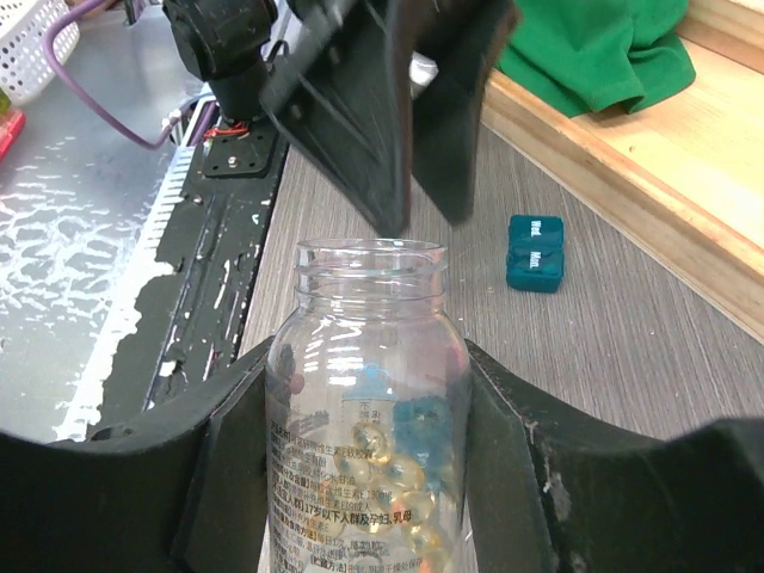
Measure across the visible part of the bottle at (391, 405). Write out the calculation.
Physical span ~ 4.7 cm
Endpoints: (266, 405), (468, 405)
Apparent span = 468 - 266 = 202 px
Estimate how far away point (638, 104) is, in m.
0.412
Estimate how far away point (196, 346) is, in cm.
37.8
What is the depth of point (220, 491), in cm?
8.5
